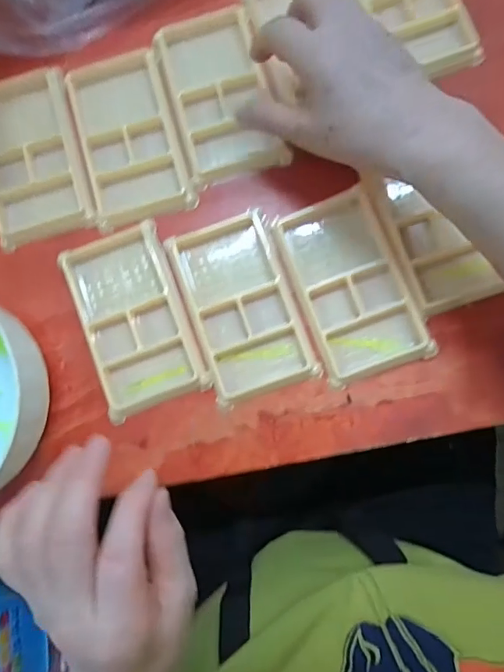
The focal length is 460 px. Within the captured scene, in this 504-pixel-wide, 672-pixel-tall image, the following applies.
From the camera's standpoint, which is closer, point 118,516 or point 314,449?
point 118,516

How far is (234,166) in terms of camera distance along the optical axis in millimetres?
369

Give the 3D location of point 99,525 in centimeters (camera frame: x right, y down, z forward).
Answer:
(-7.5, 9.3, 22.2)

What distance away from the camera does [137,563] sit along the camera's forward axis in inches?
8.53

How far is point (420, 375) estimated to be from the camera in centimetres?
34.0

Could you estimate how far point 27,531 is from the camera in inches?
8.74

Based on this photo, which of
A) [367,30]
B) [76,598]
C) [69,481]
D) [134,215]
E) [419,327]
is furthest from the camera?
[134,215]

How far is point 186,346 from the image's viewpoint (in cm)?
34.2

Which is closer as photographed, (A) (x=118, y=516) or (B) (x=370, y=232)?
(A) (x=118, y=516)

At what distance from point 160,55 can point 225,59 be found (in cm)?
5.3

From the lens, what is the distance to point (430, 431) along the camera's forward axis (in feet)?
1.102

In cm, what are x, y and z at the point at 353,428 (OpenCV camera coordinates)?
(7.5, 6.9, 33.9)

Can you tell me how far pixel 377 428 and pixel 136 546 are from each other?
0.192 m

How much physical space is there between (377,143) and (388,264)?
91 mm

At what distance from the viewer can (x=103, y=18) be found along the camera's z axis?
0.387 metres

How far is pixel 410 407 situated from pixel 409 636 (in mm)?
144

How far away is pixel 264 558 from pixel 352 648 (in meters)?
0.140

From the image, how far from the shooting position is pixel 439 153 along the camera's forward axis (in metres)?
0.269

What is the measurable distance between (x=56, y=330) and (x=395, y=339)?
0.256m

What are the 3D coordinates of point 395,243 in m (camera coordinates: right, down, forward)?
(0.106, -0.068, 0.346)

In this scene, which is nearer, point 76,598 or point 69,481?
point 76,598

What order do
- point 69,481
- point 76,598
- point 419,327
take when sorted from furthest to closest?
point 419,327 → point 69,481 → point 76,598

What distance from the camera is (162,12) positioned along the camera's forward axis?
395 mm
